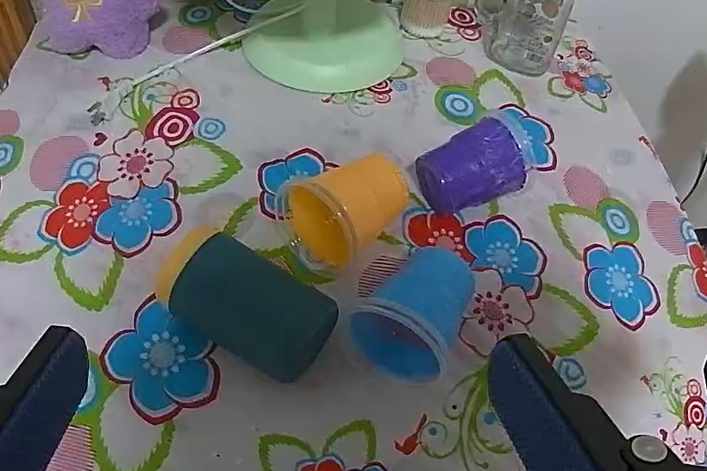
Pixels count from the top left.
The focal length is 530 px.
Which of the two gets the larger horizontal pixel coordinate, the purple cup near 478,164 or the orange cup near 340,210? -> the purple cup
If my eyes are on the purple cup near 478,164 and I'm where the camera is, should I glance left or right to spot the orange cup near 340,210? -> left
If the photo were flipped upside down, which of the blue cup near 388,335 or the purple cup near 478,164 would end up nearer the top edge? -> the blue cup
